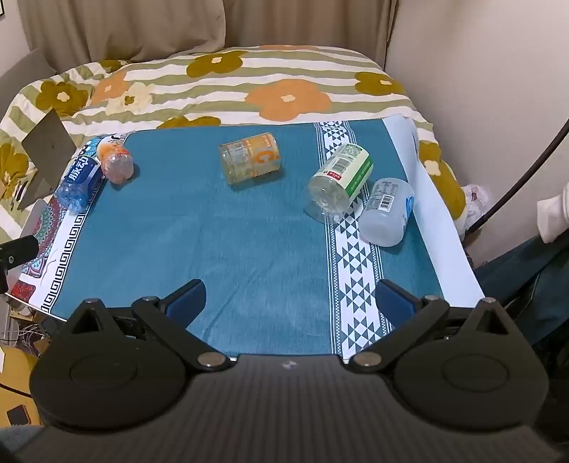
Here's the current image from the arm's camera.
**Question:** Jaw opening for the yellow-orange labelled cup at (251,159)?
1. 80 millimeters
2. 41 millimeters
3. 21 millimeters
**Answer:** 1

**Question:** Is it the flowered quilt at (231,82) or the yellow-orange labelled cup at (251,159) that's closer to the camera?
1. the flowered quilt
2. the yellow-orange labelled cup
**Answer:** 2

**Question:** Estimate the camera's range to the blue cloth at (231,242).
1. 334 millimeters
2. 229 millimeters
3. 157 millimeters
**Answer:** 1

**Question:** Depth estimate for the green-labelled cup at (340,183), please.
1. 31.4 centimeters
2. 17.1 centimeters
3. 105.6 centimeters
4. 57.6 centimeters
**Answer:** 1

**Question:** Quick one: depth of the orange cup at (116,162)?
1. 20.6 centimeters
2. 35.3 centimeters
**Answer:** 2

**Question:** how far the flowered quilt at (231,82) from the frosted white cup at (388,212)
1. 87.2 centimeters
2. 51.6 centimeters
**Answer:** 1

